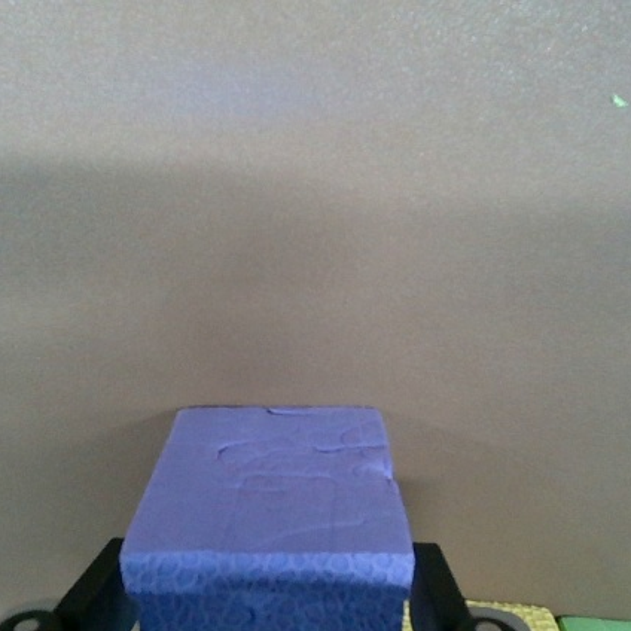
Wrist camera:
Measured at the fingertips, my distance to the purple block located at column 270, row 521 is 1.9 in.
